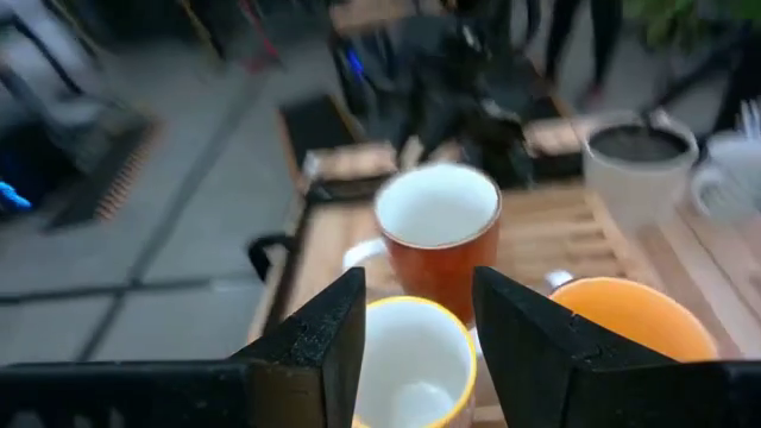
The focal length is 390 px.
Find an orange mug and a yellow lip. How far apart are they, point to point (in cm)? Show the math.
Orange mug: pixel (440, 201), depth ≈ 31.7 cm
Yellow lip: pixel (473, 363), depth ≈ 21.0 cm
Gap in the image plane ≈ 9.3 cm
Depth gap = 31.7 - 21.0 = 10.7 cm
Distance = sqrt(gap in the image plane^2 + depth gap^2) = sqrt(9.3^2 + 10.7^2) = 14.2 cm
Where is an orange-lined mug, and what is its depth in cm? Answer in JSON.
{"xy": [616, 302], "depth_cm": 23.3}
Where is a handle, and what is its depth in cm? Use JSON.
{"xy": [274, 239], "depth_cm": 67.2}
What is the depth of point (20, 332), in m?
1.790
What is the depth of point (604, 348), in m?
0.061
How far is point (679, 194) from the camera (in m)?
0.647
